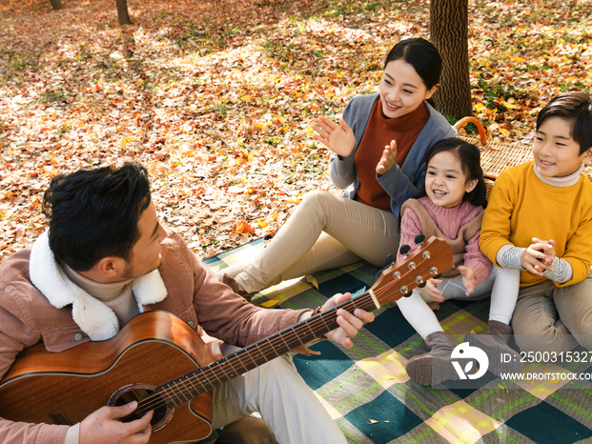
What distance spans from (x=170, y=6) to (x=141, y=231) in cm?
1304

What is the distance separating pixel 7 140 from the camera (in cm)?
636

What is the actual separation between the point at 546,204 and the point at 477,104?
3.39 meters

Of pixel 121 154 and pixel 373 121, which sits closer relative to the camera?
pixel 373 121

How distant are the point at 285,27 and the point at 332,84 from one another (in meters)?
3.36

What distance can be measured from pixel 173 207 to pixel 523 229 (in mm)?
3196

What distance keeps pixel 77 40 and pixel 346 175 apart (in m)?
10.1

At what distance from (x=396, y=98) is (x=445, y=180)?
60 centimetres

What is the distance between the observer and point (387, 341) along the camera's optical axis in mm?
2787

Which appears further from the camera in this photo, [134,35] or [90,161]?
[134,35]

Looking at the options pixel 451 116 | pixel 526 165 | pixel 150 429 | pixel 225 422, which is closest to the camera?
pixel 150 429

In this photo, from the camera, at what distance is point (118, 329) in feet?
6.28

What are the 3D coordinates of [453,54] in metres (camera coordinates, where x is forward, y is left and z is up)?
(4.99, -1.68, 1.79)

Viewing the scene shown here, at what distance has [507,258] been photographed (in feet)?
8.23

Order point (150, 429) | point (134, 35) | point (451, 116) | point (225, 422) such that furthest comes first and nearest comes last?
point (134, 35)
point (451, 116)
point (225, 422)
point (150, 429)

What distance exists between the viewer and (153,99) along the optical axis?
7.47 m

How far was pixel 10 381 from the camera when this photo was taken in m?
1.65

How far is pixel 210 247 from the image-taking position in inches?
155

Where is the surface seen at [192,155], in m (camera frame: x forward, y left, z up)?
(5.59, 1.27, 0.81)

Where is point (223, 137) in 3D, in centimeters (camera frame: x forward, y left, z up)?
(598, 95, 110)

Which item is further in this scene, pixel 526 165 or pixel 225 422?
pixel 526 165

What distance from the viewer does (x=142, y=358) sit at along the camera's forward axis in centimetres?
177

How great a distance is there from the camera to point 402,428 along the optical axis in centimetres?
227
